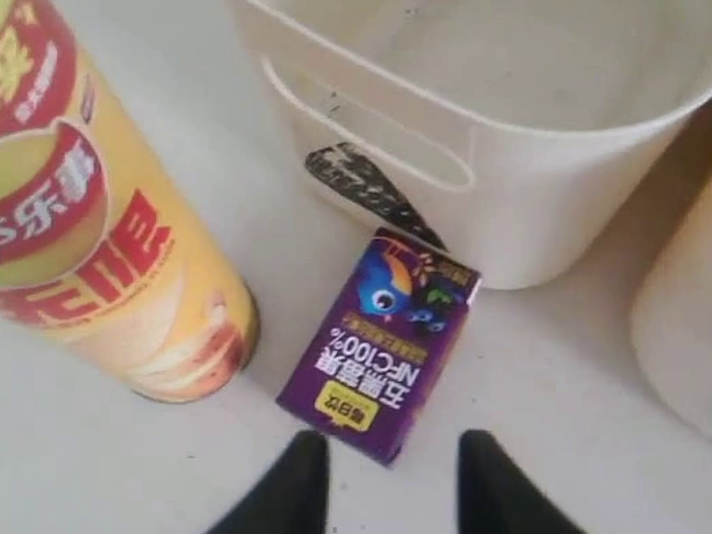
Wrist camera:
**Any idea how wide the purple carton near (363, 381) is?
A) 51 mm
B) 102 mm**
A

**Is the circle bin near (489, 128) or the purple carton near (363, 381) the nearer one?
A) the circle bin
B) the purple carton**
A

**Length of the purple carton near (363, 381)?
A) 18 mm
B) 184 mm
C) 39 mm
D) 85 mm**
D

